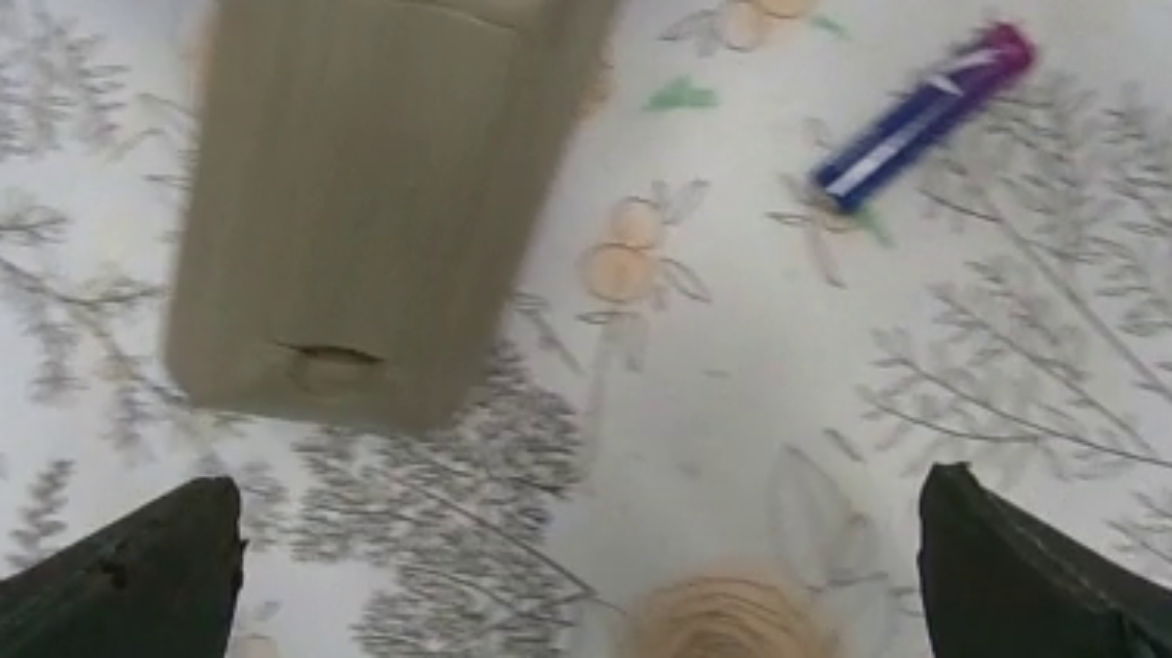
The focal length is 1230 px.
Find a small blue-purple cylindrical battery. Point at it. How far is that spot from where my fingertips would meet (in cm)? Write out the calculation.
Where the fingertips would meet: pixel (578, 508), depth ≈ 14.9 cm
Small blue-purple cylindrical battery: pixel (995, 57), depth ≈ 21.0 cm
Ahead = object depth - fingertip depth = 21.0 - 14.9 = 6.1 cm
Right of the fingertips ≈ 7.1 cm
Down from the fingertips ≈ -6.9 cm
Total distance = √(ahead² + right² + down²) = √(6.1² + 7.1² + (-6.9)²) = 11.6 cm
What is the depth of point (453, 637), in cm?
23.1
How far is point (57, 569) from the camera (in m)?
0.111
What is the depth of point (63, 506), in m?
0.247
